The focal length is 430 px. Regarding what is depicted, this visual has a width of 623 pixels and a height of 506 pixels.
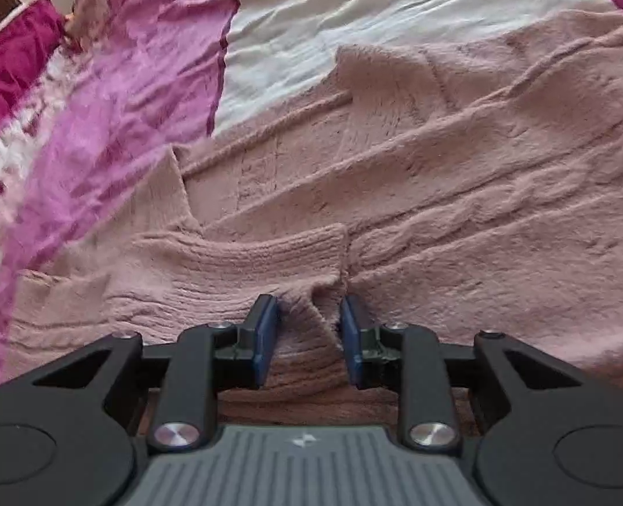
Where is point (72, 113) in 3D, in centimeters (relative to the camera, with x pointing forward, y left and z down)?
(60.0, 38.9, -21.6)

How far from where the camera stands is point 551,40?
0.562ft

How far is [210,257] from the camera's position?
180mm

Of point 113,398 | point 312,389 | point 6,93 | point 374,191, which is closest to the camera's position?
point 113,398

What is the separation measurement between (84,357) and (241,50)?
0.357 m

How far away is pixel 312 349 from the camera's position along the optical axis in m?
0.138

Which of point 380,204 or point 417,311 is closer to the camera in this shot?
point 417,311

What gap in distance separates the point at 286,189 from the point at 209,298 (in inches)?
2.83

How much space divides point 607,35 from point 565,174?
8.5 centimetres

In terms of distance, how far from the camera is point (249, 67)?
0.347 metres

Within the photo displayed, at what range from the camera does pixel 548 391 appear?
0.065 meters

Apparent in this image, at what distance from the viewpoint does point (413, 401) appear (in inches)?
2.72

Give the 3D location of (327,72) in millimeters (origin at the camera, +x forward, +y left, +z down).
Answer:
(271, -11, -119)

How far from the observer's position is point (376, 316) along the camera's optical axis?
15.5cm

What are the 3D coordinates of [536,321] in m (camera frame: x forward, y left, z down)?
(0.122, -0.070, 0.023)

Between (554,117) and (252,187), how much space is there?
0.551 ft

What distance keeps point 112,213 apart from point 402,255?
0.855 ft

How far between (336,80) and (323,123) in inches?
1.35

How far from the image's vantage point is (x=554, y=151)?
0.475ft

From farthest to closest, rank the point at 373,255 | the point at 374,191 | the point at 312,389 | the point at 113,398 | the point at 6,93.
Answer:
the point at 6,93 → the point at 374,191 → the point at 373,255 → the point at 312,389 → the point at 113,398

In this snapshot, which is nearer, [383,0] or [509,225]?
[509,225]

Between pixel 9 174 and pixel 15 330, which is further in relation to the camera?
pixel 9 174

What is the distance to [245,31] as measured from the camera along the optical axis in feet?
1.245
